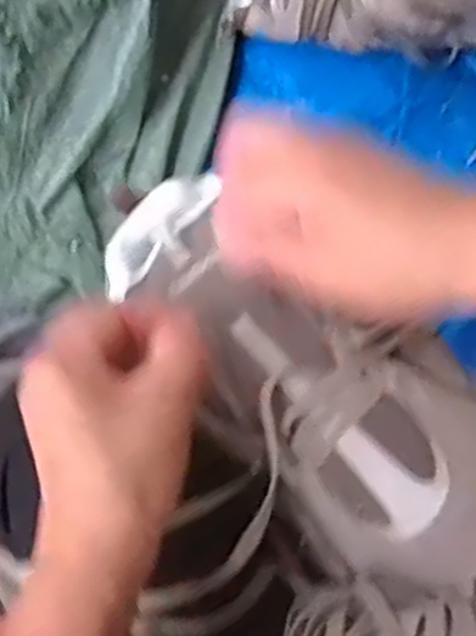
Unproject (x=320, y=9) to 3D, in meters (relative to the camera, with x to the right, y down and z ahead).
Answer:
(0.088, -0.330, 0.922)

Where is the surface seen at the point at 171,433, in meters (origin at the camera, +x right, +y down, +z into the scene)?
(-0.027, 0.045, 0.339)

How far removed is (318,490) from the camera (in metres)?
0.43

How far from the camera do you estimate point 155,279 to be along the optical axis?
1.416 ft

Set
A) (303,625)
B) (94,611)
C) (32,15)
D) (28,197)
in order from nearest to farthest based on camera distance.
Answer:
(94,611), (303,625), (32,15), (28,197)

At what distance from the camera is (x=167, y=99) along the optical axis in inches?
38.06

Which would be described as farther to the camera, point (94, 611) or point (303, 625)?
point (303, 625)

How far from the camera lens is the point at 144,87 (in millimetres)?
909

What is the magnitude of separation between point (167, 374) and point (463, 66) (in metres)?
0.79

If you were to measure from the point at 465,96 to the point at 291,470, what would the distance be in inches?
27.97

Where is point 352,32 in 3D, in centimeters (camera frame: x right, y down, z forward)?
(12.4, -31.3, 94.8)

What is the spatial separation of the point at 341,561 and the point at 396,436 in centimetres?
7.3

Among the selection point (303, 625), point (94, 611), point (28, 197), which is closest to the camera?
point (94, 611)

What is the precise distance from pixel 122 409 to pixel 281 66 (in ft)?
2.40

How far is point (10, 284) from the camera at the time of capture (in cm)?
92.6

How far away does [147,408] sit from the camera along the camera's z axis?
0.34m

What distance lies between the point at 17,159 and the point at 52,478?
0.67 meters

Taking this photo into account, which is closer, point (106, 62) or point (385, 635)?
point (385, 635)

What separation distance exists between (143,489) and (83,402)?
0.04 meters

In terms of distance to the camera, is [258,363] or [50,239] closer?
[258,363]

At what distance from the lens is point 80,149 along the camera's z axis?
93.0 centimetres

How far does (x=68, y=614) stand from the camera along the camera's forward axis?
0.30m

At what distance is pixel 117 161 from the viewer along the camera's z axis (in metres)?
0.94
